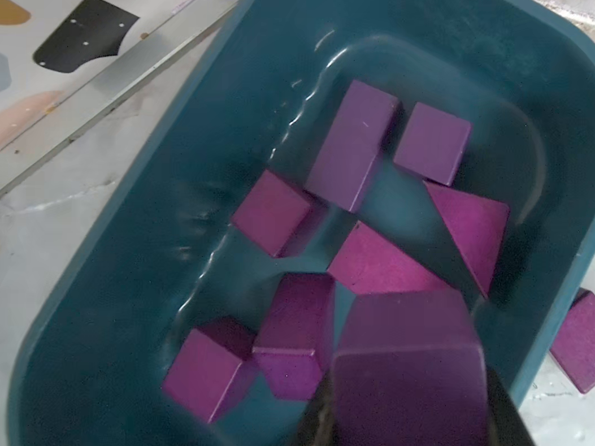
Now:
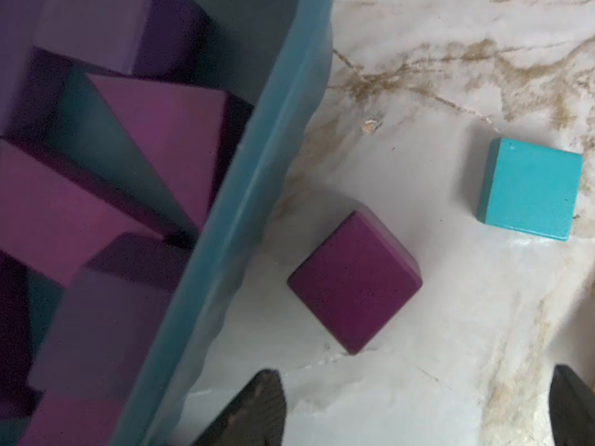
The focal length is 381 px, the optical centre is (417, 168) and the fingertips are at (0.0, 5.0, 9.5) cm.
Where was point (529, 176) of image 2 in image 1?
out of view
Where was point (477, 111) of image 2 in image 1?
out of view
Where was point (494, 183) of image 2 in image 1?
out of view
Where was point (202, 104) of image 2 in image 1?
[494, 211]
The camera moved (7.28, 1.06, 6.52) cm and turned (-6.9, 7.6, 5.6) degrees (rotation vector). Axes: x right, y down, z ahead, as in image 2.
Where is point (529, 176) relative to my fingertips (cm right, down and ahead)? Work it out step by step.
Match in image 1: out of view, so can't triangulate
Depth: about 12.8 cm
Right of the camera = (x - centre x) * depth / focal length = (529 - 417) * 12.8 / 381 = 3.8 cm
Down from the camera = (y - centre y) * depth / focal length = (176 - 168) * 12.8 / 381 = 0.3 cm
Offset = (right, down, depth) - fingertips = (3.8, 0.3, 12.8) - (0.0, 5.0, 9.5) = (3.8, -4.7, 3.3) cm
Between the fingers? no
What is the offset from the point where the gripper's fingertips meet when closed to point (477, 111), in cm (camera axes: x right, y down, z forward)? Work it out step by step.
Match in image 1: out of view, so can't triangulate
Depth: about 14.2 cm
Right of the camera = (x - centre x) * depth / focal length = (477 - 417) * 14.2 / 381 = 2.2 cm
Down from the camera = (y - centre y) * depth / focal length = (111 - 168) * 14.2 / 381 = -2.1 cm
Offset = (right, down, depth) - fingertips = (2.2, -2.1, 14.2) - (0.0, 5.0, 9.5) = (2.2, -7.1, 4.7) cm
Between the fingers? no
